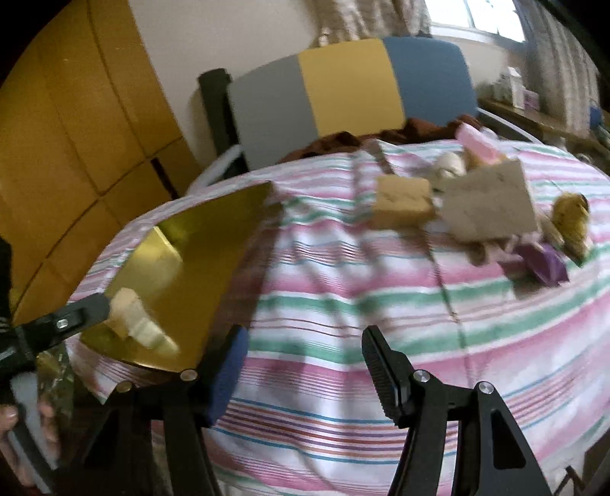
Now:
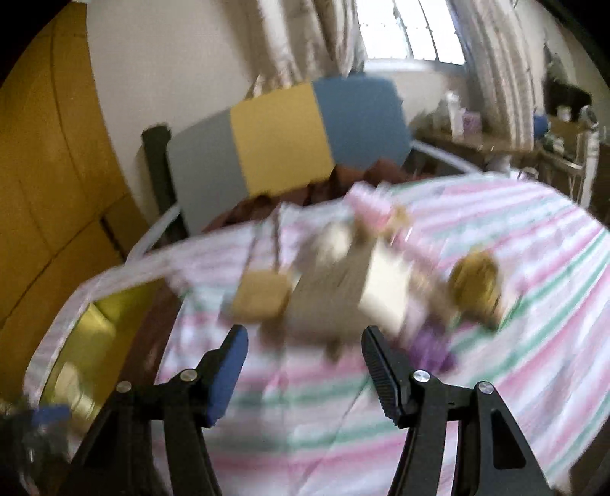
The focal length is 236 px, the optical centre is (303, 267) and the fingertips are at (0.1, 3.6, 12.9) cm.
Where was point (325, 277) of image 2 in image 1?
[479, 180]
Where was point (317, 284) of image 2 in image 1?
[471, 186]
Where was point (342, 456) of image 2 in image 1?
[510, 346]
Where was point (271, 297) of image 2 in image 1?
[416, 199]
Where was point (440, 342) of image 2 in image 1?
[558, 254]
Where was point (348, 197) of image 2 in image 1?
[458, 134]
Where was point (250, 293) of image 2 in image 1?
[392, 195]
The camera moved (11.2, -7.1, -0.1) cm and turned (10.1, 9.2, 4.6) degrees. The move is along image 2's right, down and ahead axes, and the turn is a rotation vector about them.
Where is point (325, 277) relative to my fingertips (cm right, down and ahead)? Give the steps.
Same point in image 1: (479, 180)
Lens distortion: too large to triangulate
Depth by eye ≈ 20.4 cm
Right of the camera = (x - centre x) · depth / focal length = (325 - 303) · 20.4 / 236 = 1.9 cm
Down from the camera = (y - centre y) · depth / focal length = (277 - 267) · 20.4 / 236 = 0.9 cm
From the fingertips = (right, down, depth) - fingertips = (1.9, 0.9, 20.4) - (0.1, 3.6, 12.9) = (1.8, -2.7, 7.5) cm
Between the fingers? no
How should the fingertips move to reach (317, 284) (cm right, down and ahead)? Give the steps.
Same point in image 1: (471, 186)
Lens distortion: too large to triangulate
Depth by eye ≈ 20.8 cm
Right of the camera = (x - centre x) · depth / focal length = (317 - 303) · 20.8 / 236 = 1.2 cm
Down from the camera = (y - centre y) · depth / focal length = (284 - 267) · 20.8 / 236 = 1.5 cm
From the fingertips = (right, down, depth) - fingertips = (1.2, 1.5, 20.8) - (0.1, 3.6, 12.9) = (1.1, -2.1, 7.9) cm
Between the fingers? no
